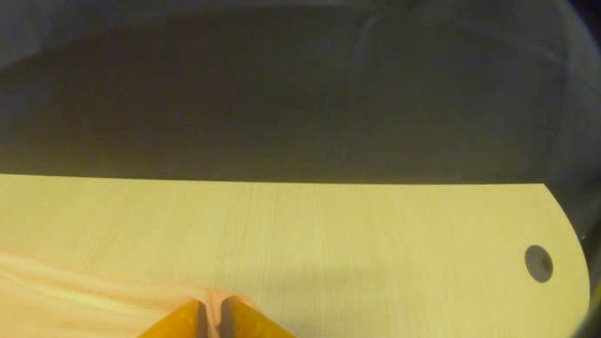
1. At what distance from the camera does point x=402, y=91 appear?
Around 24 centimetres
2. At what distance from the camera does the shirt located at x=14, y=314 appear?
Around 10 centimetres
3. At what distance from the camera does the table located at x=349, y=253 appear?
Around 21 centimetres
